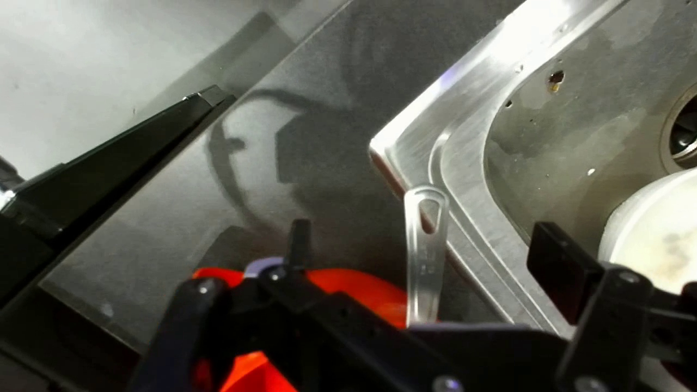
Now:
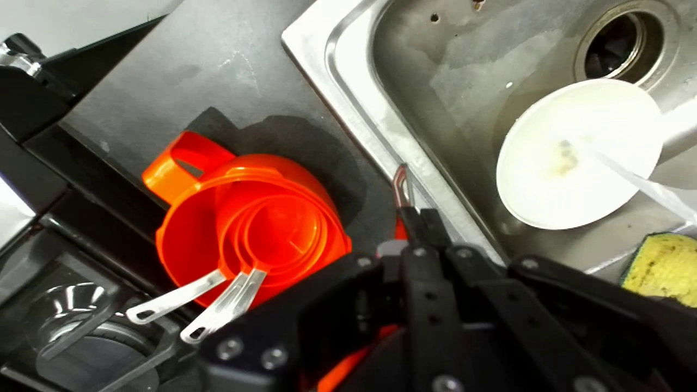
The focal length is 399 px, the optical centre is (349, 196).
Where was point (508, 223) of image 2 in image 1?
hidden
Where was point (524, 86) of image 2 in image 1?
[607, 171]
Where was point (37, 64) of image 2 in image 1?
[10, 193]
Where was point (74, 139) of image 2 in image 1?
[60, 302]
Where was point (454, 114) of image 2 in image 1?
[530, 207]
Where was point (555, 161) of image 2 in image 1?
[661, 259]
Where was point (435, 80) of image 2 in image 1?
[508, 171]
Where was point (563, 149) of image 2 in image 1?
[668, 246]
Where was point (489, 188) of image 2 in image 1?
hidden
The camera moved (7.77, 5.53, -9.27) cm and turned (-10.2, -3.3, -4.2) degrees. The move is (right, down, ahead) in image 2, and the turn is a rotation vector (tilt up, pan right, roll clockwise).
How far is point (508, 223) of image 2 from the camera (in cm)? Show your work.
Same point in image 1: hidden, so can't triangulate
Depth ≈ 52.9 cm
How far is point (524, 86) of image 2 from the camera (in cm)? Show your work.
Same point in image 1: (607, 171)
Lens distortion: small
Corrected for the turn = (607, 171) rotated by (10.2, 3.3, 4.2) degrees = (652, 117)
Disparity in x = 652 − 524 = 128 px
Pixels from centre = 652 − 349 = 303 px
Depth = (focal length × move right − pixels from centre × move ahead) ÷ disparity = (399 × 7.77 − 303 × (-9.27)) ÷ 128 = (3100.23 − (-2808.81)) ÷ 128 = 5909.04 ÷ 128 = 46.2 cm
